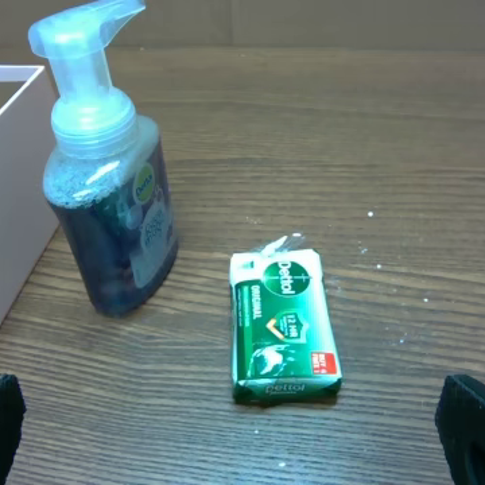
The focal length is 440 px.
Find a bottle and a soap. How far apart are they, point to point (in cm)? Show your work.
Bottle: at (107, 175), depth: about 22.1 cm
Soap: at (286, 365), depth: about 22.0 cm
Gap across the image: about 13.2 cm
Depth gap = 22.1 - 22.0 = 0.1 cm
Straight-line distance = sqrt(gap across the image^2 + depth gap^2) = sqrt(13.2^2 + 0.1^2) = 13.2 cm
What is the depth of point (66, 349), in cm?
26.4
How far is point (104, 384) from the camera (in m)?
0.25
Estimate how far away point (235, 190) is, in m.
0.36
